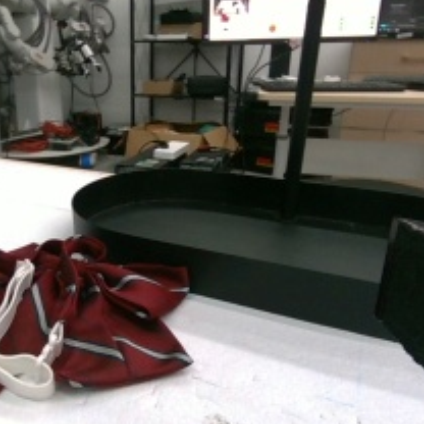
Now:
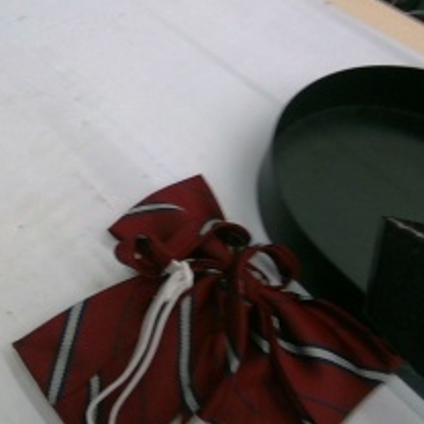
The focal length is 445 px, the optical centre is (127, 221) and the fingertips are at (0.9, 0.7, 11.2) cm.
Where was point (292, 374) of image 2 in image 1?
[119, 294]
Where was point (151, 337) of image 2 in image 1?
[11, 303]
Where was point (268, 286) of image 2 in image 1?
[90, 262]
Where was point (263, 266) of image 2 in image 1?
[82, 257]
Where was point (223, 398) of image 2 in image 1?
[76, 326]
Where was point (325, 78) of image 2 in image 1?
[98, 181]
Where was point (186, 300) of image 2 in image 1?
[34, 286]
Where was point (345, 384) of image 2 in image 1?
[159, 294]
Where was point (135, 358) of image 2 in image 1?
out of view
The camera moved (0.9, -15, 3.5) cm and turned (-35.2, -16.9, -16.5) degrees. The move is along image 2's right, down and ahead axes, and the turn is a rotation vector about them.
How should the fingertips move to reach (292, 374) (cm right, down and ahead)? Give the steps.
Same point in image 1: (119, 294)
Lens distortion: small
Without the rotation = (119, 294) rotated by (35.2, 16.9, 16.5) degrees = (283, 20)
Parallax in y = 20 - 374 = -354 px
Pixels from centre = 20 - 221 = -201 px
Depth = (focal length * move down - pixels from centre * move ahead) / parallax = (445 * (-15) - (-201) * 3.5) / (-354) = (-6675 - (-703.5)) / (-354) = -5971.5 / (-354) = 16.9 cm
Right of the camera = (x - centre x) * depth / focal length = (292 - 127) * 16.9 / 445 = 6.3 cm
Down from the camera = (y - centre y) * depth / focal length = (374 - 221) * 16.9 / 445 = 5.8 cm
From the fingertips = (right, down, depth) - fingertips = (6.3, 5.8, 16.9) - (0.9, 0.7, 11.2) = (5.4, 5.1, 5.7) cm
Would the fingertips close on that exact spot? no
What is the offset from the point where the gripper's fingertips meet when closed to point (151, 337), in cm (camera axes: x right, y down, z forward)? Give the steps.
Same point in image 1: (11, 303)
Lens distortion: small
Without the rotation = (11, 303) rotated by (35.2, 16.9, 16.5) degrees = (166, -1)
Parallax in y = -1 - 337 = -338 px
Pixels from centre = -1 - 221 = -222 px
Depth = (focal length * move down - pixels from centre * move ahead) / parallax = (445 * (-15) - (-222) * 3.5) / (-338) = (-6675 - (-777)) / (-338) = -5898 / (-338) = 17.4 cm
Right of the camera = (x - centre x) * depth / focal length = (151 - 127) * 17.4 / 445 = 0.9 cm
Down from the camera = (y - centre y) * depth / focal length = (337 - 221) * 17.4 / 445 = 4.5 cm
From the fingertips = (right, down, depth) - fingertips = (0.9, 4.5, 17.4) - (0.9, 0.7, 11.2) = (0.0, 3.8, 6.2) cm
Would the fingertips close on that exact spot? no
